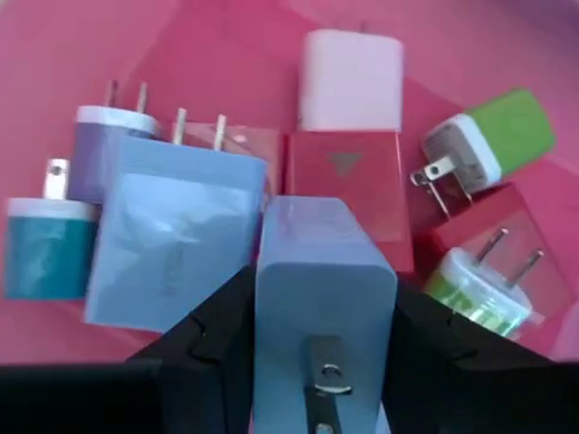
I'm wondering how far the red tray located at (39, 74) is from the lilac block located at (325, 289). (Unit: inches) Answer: Roughly 6.5 inches
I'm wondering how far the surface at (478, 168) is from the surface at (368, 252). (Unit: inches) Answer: Roughly 4.0 inches
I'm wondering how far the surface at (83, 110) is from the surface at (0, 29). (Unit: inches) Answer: Roughly 3.0 inches
